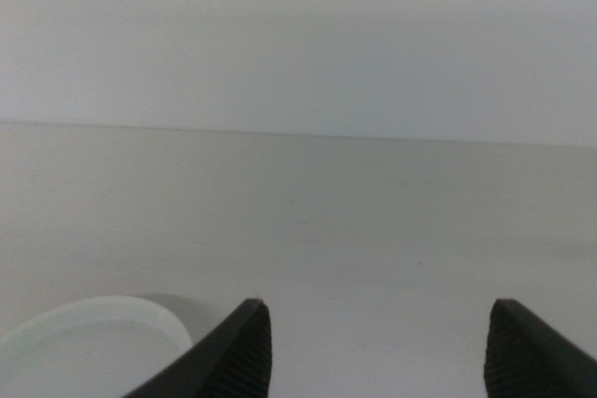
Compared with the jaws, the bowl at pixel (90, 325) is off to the left.
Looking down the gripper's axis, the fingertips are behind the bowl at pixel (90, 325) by 27 cm.
